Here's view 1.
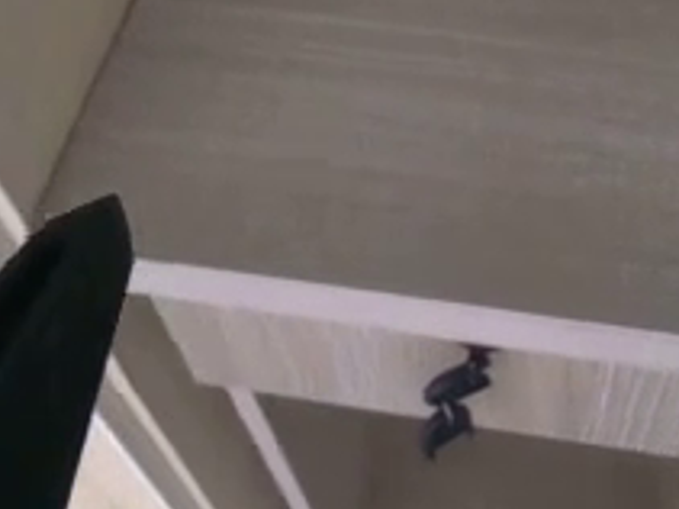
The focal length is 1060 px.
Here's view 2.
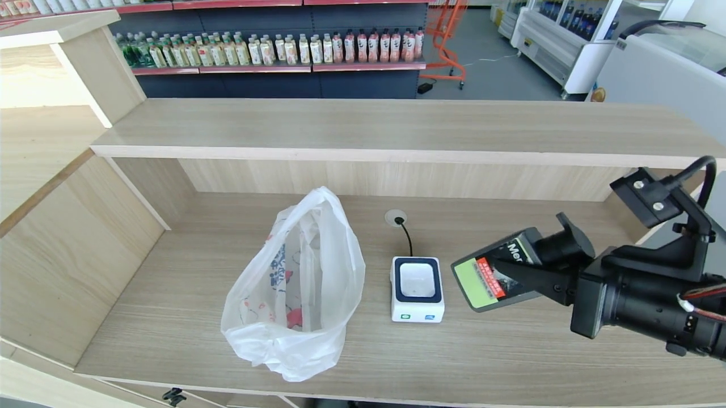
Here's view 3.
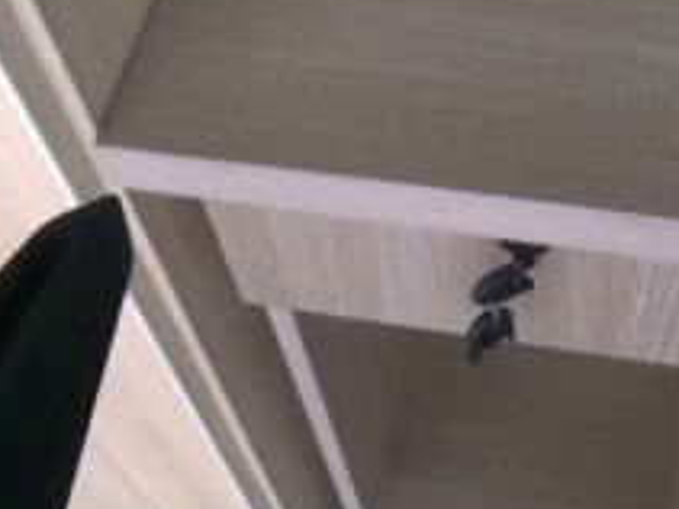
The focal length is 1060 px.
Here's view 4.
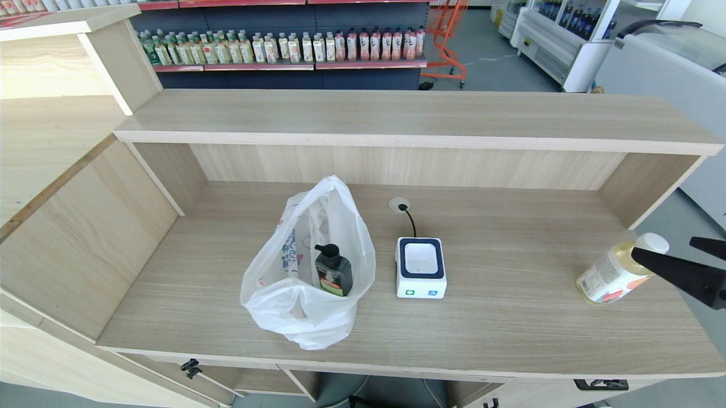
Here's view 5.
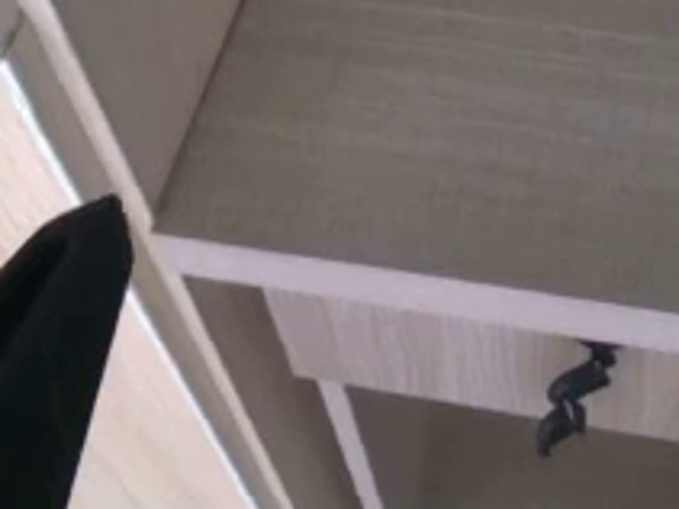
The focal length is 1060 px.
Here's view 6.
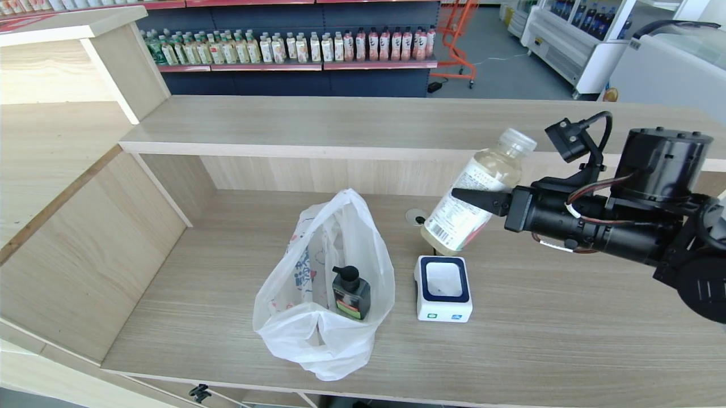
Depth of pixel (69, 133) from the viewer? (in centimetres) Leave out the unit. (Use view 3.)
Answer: 42.1
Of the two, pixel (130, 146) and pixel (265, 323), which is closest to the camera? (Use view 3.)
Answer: pixel (130, 146)
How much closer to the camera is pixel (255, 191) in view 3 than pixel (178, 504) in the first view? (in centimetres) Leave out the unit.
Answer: 21.1
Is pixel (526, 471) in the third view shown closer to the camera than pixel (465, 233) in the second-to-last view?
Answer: no
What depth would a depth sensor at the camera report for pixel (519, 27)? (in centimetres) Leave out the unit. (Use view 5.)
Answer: 44.1
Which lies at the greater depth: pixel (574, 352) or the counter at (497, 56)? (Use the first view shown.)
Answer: counter at (497, 56)
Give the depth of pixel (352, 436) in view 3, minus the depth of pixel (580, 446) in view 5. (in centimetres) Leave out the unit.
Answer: -15.9
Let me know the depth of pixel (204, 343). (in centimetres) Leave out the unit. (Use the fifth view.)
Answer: 48.0
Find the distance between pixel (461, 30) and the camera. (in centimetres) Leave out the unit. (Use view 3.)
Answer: 44.3
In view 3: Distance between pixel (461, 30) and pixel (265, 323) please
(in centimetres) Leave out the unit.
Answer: 27.7
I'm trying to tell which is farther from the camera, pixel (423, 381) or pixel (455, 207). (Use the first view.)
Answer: pixel (423, 381)
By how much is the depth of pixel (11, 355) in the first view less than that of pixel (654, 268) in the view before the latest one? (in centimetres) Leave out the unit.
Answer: 27.0
